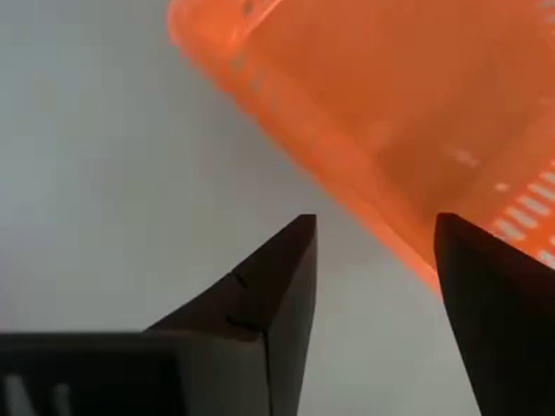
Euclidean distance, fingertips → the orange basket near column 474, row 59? 10.7 cm
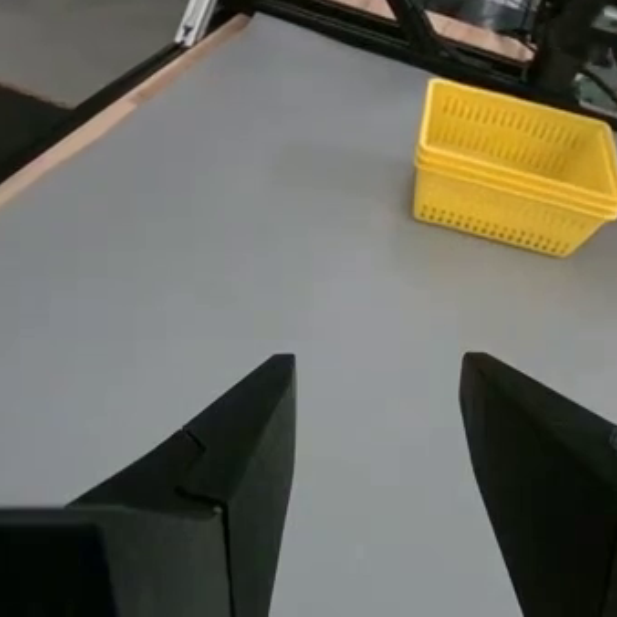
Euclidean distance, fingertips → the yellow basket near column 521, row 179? 33.3 cm
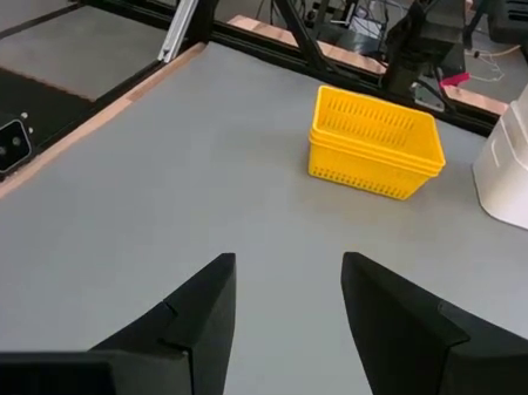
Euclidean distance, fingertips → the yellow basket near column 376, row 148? 33.2 cm
